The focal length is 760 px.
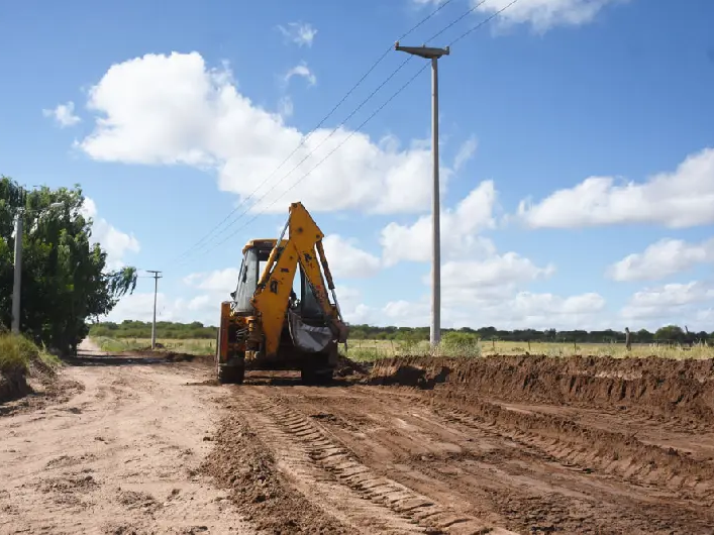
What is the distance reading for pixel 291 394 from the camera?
16.3 meters

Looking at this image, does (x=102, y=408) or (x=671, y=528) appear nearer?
(x=671, y=528)

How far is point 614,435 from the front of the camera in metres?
9.63

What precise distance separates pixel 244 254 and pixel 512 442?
40.0 feet

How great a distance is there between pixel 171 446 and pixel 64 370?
18.5 m

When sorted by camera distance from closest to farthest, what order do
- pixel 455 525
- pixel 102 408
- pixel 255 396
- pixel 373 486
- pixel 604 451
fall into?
pixel 455 525 → pixel 373 486 → pixel 604 451 → pixel 102 408 → pixel 255 396

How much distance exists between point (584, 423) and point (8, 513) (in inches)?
310

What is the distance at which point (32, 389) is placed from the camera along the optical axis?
15.3 m

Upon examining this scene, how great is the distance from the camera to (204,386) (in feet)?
63.7

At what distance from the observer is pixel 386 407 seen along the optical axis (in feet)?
44.4

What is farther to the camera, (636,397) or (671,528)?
(636,397)

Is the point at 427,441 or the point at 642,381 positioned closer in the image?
the point at 427,441

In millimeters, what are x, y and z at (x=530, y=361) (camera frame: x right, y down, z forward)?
(4056, 2207, 17804)

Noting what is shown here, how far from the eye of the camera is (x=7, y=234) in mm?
35046

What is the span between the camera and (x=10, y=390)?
1382cm

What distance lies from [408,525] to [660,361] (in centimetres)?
1052

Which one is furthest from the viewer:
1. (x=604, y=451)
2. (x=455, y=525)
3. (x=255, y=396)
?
(x=255, y=396)

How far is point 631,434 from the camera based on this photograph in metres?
10.1

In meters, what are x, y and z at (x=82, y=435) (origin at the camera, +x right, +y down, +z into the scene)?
(-3.67, 2.25, 10.09)

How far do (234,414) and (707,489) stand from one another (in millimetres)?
7668

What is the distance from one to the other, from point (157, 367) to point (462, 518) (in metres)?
26.5

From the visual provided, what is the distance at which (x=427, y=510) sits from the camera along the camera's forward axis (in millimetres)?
6280

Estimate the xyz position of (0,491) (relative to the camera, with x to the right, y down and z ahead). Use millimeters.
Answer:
(-3232, 2028, 6830)
